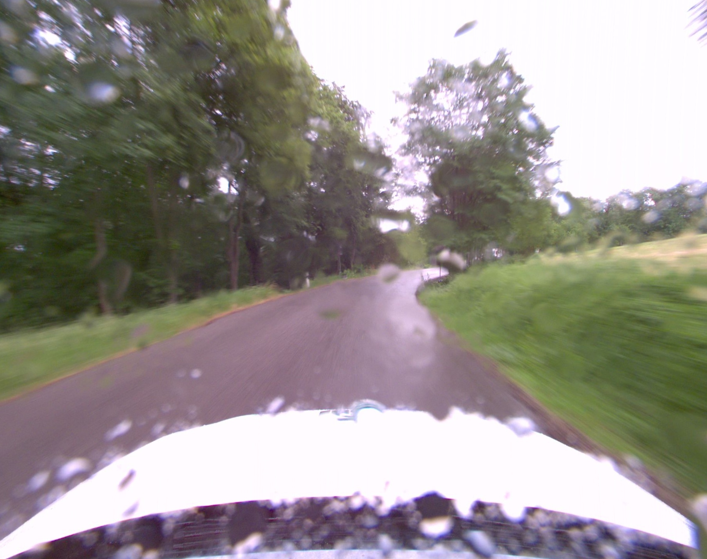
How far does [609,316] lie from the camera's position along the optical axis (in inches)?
224

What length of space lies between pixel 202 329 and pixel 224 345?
210cm

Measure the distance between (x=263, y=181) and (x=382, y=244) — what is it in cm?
4035

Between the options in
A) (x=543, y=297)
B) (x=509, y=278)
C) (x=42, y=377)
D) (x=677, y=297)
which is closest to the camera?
(x=42, y=377)

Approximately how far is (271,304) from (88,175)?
6.86 meters

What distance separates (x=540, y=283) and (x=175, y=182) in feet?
51.5

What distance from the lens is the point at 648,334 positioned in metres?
5.00

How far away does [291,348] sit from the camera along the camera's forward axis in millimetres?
6883

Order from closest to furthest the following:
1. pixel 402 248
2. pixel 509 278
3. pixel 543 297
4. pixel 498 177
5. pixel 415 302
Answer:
pixel 543 297, pixel 509 278, pixel 415 302, pixel 498 177, pixel 402 248

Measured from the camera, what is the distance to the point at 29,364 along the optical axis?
5.21 m

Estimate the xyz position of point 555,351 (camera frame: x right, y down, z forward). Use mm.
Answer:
(2959, 1043, 5696)

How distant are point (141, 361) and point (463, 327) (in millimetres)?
6645

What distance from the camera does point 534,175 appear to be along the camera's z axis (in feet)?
65.6

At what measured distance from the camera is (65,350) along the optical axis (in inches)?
249

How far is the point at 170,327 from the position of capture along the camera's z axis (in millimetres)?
9037

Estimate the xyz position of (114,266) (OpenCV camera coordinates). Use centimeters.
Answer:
(-1024, -56, 1588)

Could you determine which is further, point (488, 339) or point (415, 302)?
point (415, 302)

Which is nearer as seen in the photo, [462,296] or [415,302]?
[462,296]

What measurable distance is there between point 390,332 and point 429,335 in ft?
2.79

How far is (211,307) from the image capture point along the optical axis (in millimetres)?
11768

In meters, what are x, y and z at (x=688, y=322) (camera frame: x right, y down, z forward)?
(4.00, 0.49, 4.65)

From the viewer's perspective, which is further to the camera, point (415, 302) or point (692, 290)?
point (415, 302)

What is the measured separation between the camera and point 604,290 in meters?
6.30
